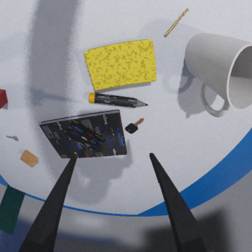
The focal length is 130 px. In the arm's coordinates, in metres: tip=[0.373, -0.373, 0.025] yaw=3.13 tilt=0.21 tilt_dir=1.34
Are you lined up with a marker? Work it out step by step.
Marker: pixel (115, 100)
Spot straight below the gripper: (115, 103)
Gap right in the picture ≈ 0.000 m
Gap up in the picture ≈ 0.006 m
Picture right, in the arm's axes = (cos(yaw), sin(yaw)) = (cos(3.13), sin(3.13)) = (-1.000, 0.012)
Picture up, in the arm's axes = (-sin(yaw), cos(yaw)) = (-0.012, -1.000)
Move = gap right * picture right + gap up * picture up = 0.000 * (-1.000, 0.012) + 0.006 * (-0.012, -1.000) = (0.000, -0.006) m
Target = tip + move = (0.373, -0.373) + (0.000, -0.006) = (0.373, -0.379) m
Length of the move = sqrt(0.000^2 + (-0.006)^2) = 0.006 m
Lined up (within 0.02 m)? 0.006 < 0.02, so yes
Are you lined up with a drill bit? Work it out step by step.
Drill bit: pixel (175, 23)
Spot straight below the gripper: (115, 103)
Gap right in the picture ≈ 0.091 m
Gap up in the picture ≈ 0.144 m
Picture right, in the arm's axes = (cos(yaw), sin(yaw)) = (cos(3.13), sin(3.13)) = (-1.000, 0.012)
Picture up, in the arm's axes = (-sin(yaw), cos(yaw)) = (-0.012, -1.000)
Move = gap right * picture right + gap up * picture up = 0.091 * (-1.000, 0.012) + 0.144 * (-0.012, -1.000) = (-0.093, -0.143) m
Target = tip + move = (0.373, -0.373) + (-0.093, -0.143) = (0.280, -0.516) m
Length of the move = sqrt((-0.093)^2 + (-0.143)^2) = 0.171 m
Lined up (within 0.02 m)? 0.171 >= 0.02, so no
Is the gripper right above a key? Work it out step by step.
Key: pixel (133, 126)
Spot straight below the gripper: (115, 103)
Gap right in the picture ≈ 0.038 m
Gap up in the picture ≈ -0.064 m
Picture right, in the arm's axes = (cos(yaw), sin(yaw)) = (cos(3.13), sin(3.13)) = (-1.000, 0.012)
Picture up, in the arm's axes = (-sin(yaw), cos(yaw)) = (-0.012, -1.000)
Move = gap right * picture right + gap up * picture up = 0.038 * (-1.000, 0.012) + (-0.064) * (-0.012, -1.000) = (-0.037, 0.064) m
Target = tip + move = (0.373, -0.373) + (-0.037, 0.064) = (0.336, -0.309) m
Length of the move = sqrt((-0.037)^2 + 0.064^2) = 0.074 m
Lined up (within 0.02 m)? 0.074 >= 0.02, so no
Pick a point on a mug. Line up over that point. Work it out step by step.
Mug: pixel (218, 65)
Spot straight below the gripper: (115, 103)
Gap right in the picture ≈ 0.116 m
Gap up in the picture ≈ 0.099 m
Picture right, in the arm's axes = (cos(yaw), sin(yaw)) = (cos(3.13), sin(3.13)) = (-1.000, 0.012)
Picture up, in the arm's axes = (-sin(yaw), cos(yaw)) = (-0.012, -1.000)
Move = gap right * picture right + gap up * picture up = 0.116 * (-1.000, 0.012) + 0.099 * (-0.012, -1.000) = (-0.117, -0.098) m
Target = tip + move = (0.373, -0.373) + (-0.117, -0.098) = (0.256, -0.471) m
Length of the move = sqrt((-0.117)^2 + (-0.098)^2) = 0.153 m
Lined up to begin with (within 0.02 m)? 0.153 >= 0.02, so no
